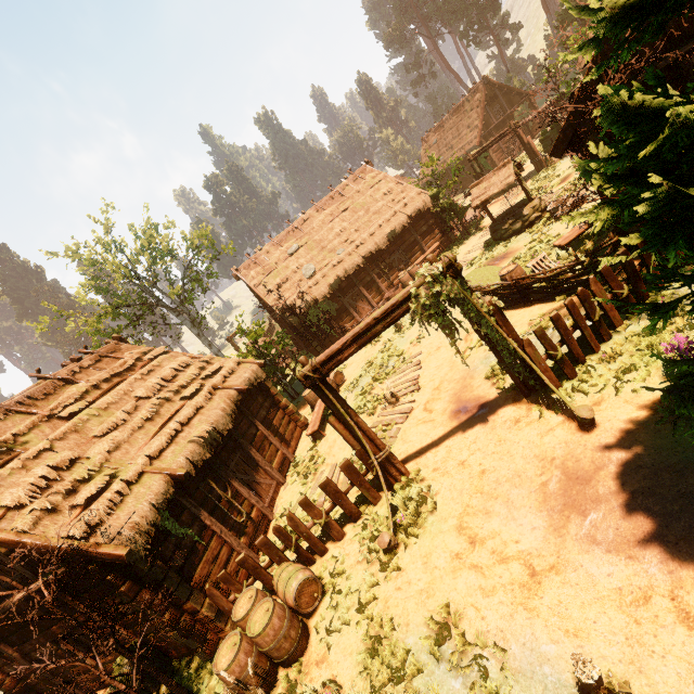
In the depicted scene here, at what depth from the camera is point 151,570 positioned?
23.5 feet

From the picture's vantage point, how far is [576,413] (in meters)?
5.96

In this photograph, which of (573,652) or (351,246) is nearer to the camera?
(573,652)

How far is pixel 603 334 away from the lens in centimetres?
721

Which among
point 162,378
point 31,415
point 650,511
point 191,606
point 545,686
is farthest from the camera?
point 162,378

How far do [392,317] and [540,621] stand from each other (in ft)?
16.5

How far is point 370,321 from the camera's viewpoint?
22.5ft

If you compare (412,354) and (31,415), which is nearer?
(31,415)

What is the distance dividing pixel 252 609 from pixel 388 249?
19.8 metres

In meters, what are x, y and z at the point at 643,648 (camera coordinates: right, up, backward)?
(3.25, -3.31, -3.80)

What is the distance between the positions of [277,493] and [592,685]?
9.81 meters

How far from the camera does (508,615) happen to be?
475cm

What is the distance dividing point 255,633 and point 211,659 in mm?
2937

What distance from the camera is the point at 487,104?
3866 centimetres

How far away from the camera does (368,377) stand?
14.5m

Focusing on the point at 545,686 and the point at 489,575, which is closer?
the point at 545,686

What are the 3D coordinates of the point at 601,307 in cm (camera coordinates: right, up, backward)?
(525, 82, -716)

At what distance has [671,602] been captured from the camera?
3.97m

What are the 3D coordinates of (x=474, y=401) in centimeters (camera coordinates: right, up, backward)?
(326, -140, -887)

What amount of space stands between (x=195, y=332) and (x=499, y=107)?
37.5 metres

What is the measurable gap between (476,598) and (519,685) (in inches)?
43.7

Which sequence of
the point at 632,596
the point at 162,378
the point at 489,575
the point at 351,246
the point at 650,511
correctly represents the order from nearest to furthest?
the point at 632,596 < the point at 650,511 < the point at 489,575 < the point at 162,378 < the point at 351,246

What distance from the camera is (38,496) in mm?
7715
